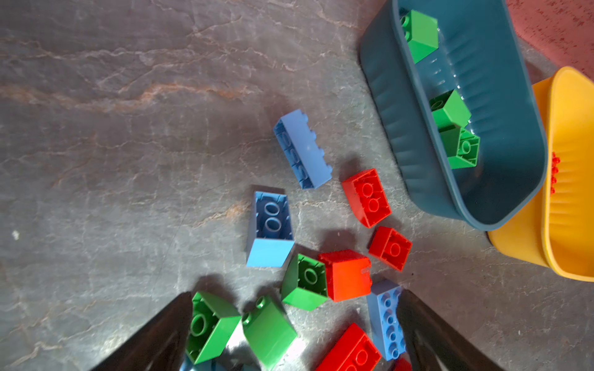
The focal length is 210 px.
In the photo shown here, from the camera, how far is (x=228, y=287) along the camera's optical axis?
18.4cm

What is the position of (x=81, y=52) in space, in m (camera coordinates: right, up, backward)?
(-0.161, 0.093, -0.157)

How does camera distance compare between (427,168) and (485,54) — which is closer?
(427,168)

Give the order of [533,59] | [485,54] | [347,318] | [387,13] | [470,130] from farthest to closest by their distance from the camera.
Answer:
[533,59] → [470,130] → [485,54] → [347,318] → [387,13]

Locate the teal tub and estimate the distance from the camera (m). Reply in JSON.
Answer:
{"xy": [401, 128], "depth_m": 0.214}

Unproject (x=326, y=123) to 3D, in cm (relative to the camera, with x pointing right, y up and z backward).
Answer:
(3.3, 6.1, -22.3)

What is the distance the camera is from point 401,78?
19.1 centimetres

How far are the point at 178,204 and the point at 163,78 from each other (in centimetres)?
9.9

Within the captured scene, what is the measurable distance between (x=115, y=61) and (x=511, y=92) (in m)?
0.403

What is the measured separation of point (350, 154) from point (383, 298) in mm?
143

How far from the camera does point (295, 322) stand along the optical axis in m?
0.202

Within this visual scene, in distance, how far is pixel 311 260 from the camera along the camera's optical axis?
199 millimetres

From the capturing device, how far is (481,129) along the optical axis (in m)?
0.280

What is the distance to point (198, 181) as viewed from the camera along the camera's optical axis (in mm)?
180

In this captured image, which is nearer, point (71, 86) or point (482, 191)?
point (71, 86)

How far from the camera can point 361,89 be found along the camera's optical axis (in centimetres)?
24.0

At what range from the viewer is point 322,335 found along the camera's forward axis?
0.210 m

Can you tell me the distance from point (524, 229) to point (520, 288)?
0.445ft
